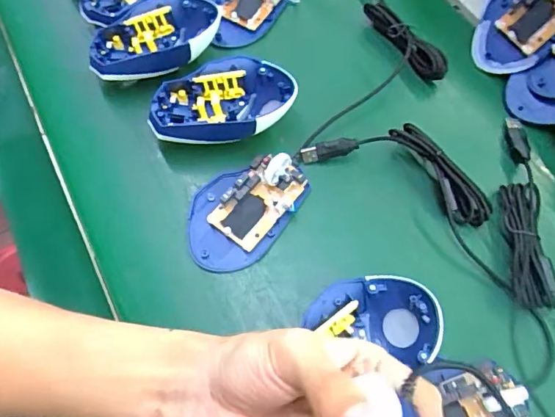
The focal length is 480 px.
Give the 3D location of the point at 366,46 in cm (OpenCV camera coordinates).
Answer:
(8.4, -15.2, 44.8)

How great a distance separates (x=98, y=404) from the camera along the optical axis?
258 millimetres

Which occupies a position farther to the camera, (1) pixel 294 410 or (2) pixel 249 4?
(2) pixel 249 4

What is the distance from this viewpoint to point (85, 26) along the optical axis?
0.470 m

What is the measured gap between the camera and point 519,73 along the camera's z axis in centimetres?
41.3

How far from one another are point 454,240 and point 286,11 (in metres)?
0.276

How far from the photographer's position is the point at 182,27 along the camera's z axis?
44.7cm

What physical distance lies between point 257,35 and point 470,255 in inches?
10.99

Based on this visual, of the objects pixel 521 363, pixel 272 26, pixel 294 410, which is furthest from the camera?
pixel 272 26

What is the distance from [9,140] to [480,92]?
42.3 centimetres

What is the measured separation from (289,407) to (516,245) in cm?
21.2

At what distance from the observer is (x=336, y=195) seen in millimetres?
396

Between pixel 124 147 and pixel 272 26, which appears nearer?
pixel 124 147

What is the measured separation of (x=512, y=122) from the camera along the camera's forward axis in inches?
15.75

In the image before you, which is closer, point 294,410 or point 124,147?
point 294,410

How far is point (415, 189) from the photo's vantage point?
39.4cm

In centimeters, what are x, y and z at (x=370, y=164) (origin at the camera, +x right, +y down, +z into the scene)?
(7.8, -3.8, 40.3)

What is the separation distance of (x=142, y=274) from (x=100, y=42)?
21.9cm

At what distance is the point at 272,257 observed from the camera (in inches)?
14.60

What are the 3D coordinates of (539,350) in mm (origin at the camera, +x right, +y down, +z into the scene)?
(183, 100, 334)

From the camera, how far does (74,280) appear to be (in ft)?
1.226

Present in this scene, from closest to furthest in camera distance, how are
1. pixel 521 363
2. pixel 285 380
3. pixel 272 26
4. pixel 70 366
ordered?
pixel 285 380 → pixel 70 366 → pixel 521 363 → pixel 272 26

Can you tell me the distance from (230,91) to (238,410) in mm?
270
